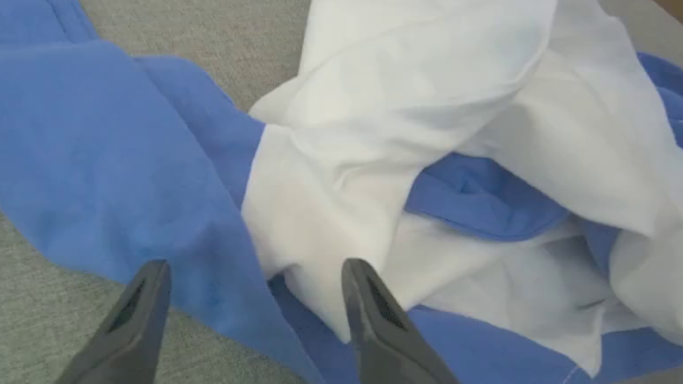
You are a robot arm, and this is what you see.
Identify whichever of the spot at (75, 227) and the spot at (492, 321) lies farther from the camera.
the spot at (492, 321)
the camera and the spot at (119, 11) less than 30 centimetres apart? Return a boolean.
true
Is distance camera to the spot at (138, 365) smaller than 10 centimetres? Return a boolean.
true
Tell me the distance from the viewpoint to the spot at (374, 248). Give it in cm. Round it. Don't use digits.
thirteen centimetres
